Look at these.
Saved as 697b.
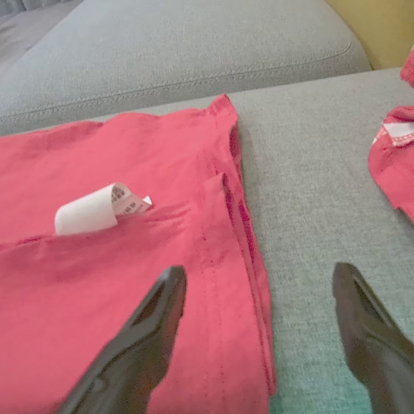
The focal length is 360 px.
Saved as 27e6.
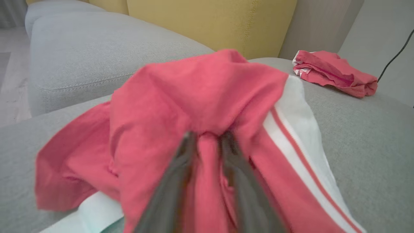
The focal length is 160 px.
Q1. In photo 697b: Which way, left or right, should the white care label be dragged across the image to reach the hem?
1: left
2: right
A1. 2

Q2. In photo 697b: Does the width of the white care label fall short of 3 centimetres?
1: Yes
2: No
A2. 1

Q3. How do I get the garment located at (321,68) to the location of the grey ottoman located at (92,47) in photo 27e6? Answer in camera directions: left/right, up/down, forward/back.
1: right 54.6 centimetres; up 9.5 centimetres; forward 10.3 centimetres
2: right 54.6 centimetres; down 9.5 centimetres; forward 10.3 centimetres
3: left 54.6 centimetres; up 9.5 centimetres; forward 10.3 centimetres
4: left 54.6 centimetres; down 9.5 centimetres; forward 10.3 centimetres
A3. 3

